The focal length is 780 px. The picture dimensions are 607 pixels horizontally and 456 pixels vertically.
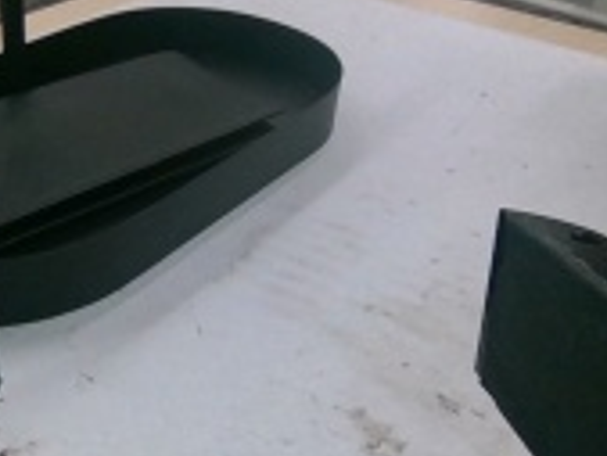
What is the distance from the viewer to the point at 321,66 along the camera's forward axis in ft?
1.465

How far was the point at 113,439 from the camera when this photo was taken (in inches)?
9.23

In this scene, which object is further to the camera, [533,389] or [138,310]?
[138,310]

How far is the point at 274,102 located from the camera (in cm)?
43.8

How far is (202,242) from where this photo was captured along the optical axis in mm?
328

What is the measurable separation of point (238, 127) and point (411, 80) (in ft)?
0.524

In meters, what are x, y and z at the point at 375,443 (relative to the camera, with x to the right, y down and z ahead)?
(0.022, 0.068, 0.251)

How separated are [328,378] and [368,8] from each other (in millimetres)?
406

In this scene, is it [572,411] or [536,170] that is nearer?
[572,411]

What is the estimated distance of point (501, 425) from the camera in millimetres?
267

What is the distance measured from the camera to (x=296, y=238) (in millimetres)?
340

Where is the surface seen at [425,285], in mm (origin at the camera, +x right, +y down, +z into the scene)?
(47, 23, 325)

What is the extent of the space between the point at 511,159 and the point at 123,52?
0.229 meters

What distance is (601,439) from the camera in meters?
0.088

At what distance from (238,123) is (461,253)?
121 millimetres

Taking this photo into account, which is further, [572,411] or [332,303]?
[332,303]

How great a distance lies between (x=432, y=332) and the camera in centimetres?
30.2

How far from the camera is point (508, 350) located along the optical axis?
11.0 centimetres

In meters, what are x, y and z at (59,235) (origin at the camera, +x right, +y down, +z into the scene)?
(-0.101, 0.003, 0.312)

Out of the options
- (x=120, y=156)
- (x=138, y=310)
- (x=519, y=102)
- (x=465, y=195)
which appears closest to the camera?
(x=138, y=310)

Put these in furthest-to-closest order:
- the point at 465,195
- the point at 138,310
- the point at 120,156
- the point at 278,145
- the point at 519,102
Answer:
1. the point at 519,102
2. the point at 465,195
3. the point at 278,145
4. the point at 120,156
5. the point at 138,310

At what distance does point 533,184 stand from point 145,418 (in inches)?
9.61

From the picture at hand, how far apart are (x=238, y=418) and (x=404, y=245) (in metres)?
0.128
